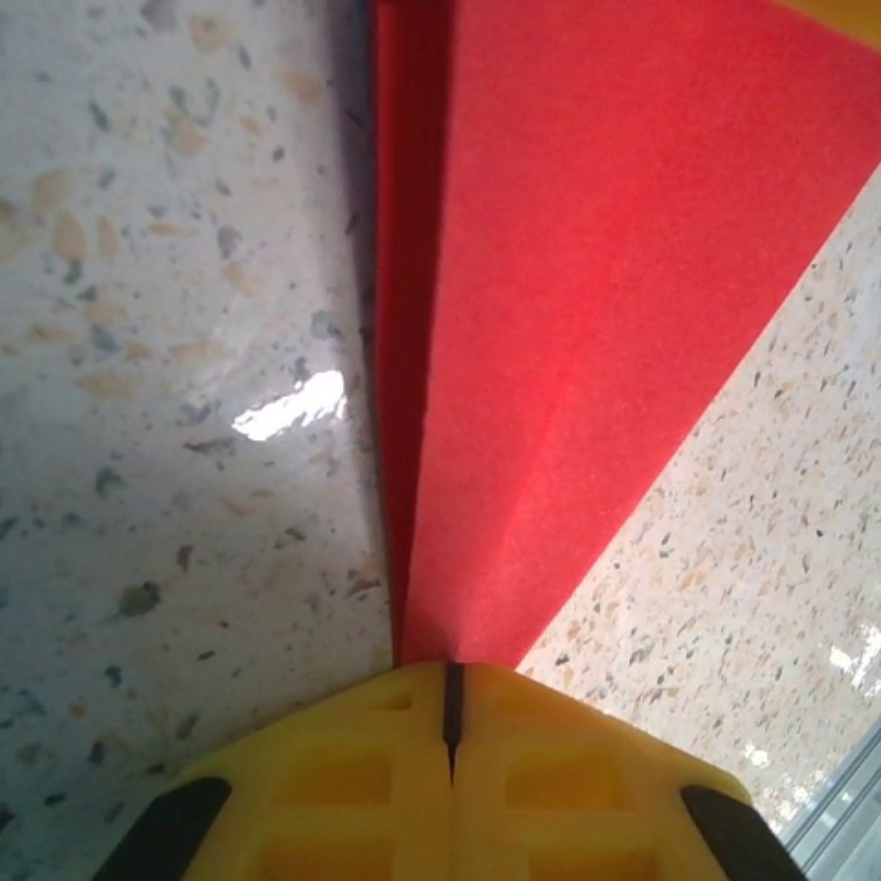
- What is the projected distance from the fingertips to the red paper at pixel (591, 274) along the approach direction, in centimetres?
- About 1.5 centimetres.
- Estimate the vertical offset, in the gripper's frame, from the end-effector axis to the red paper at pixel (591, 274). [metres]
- It's 0.052 metres up in the gripper's frame.
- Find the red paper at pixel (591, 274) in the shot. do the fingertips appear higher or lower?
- In the shot, the fingertips appear lower than the red paper at pixel (591, 274).
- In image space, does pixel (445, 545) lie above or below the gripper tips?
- In the image, pixel (445, 545) is above the gripper tips.
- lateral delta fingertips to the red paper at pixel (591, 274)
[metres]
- That's 0.015 metres to the right.
